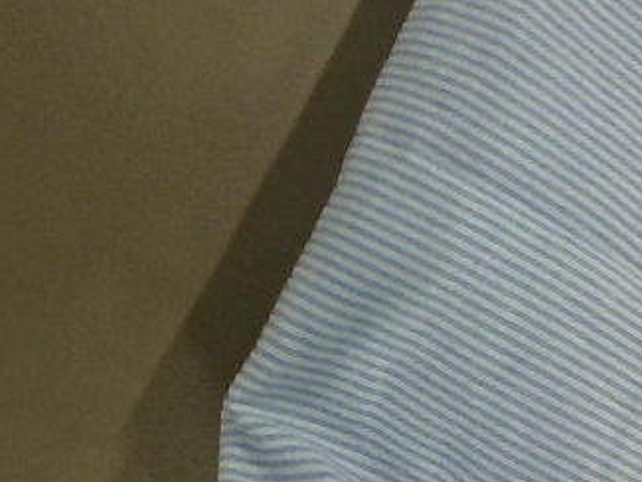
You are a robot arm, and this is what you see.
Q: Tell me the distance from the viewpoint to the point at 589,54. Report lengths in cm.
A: approximately 19.7 centimeters
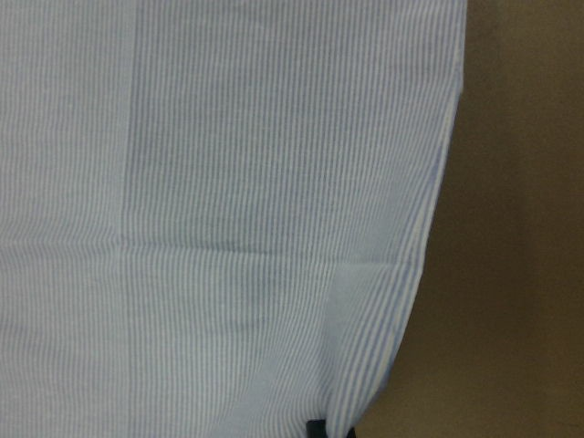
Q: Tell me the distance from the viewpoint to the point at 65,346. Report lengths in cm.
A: approximately 21.3 centimeters
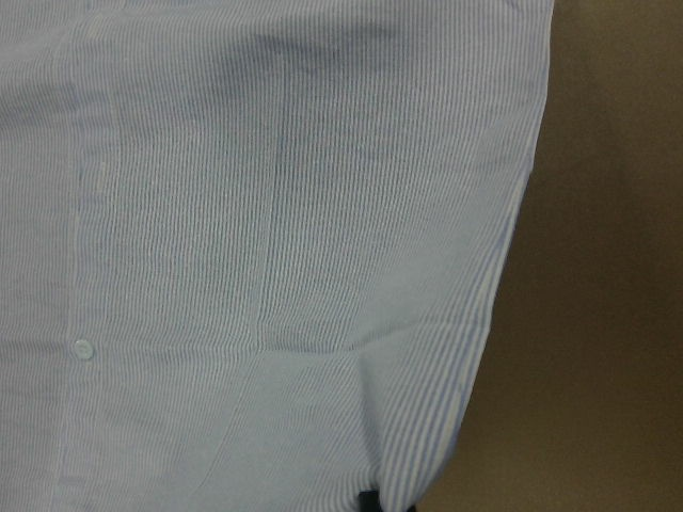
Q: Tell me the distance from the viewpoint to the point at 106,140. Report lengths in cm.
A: approximately 30.5 centimeters
